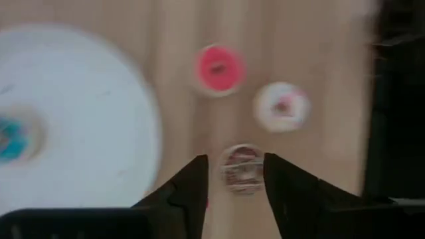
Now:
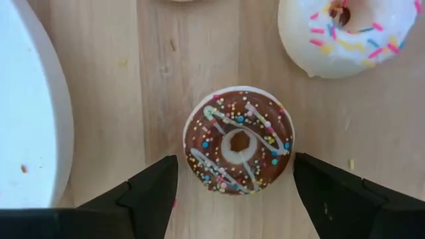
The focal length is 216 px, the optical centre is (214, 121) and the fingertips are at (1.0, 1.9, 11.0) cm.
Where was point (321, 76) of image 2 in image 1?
[274, 132]
